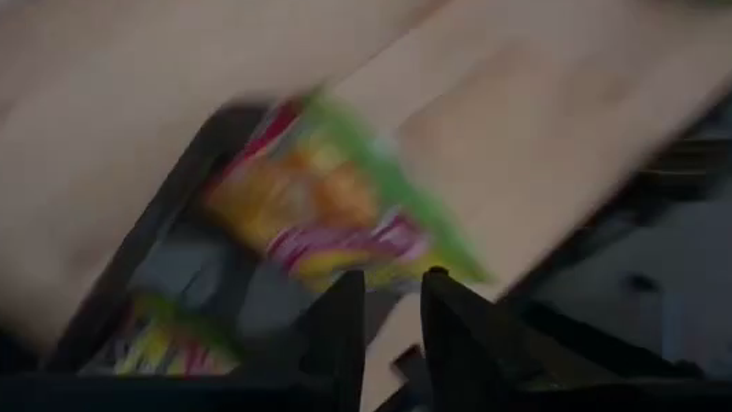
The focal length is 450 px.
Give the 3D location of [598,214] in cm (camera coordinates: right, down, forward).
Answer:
(18.6, 0.7, 35.8)

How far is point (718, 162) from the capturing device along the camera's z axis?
352mm

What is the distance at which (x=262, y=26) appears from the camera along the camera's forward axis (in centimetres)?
26.8

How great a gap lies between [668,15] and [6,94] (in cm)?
45.6

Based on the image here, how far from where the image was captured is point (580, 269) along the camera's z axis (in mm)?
359

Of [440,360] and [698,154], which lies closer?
[440,360]

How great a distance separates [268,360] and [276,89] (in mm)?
238

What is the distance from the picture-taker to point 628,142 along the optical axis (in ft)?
1.178

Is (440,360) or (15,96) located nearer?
(440,360)

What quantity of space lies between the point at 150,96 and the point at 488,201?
23.6 cm

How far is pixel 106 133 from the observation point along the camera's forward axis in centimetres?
25.3

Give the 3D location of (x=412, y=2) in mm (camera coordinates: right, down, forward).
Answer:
(30, -133, 292)

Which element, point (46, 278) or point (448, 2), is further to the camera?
point (448, 2)

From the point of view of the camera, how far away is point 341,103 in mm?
289

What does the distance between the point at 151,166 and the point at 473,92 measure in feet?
0.710

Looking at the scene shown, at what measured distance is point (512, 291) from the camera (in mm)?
347

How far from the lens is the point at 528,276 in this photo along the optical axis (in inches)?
13.74
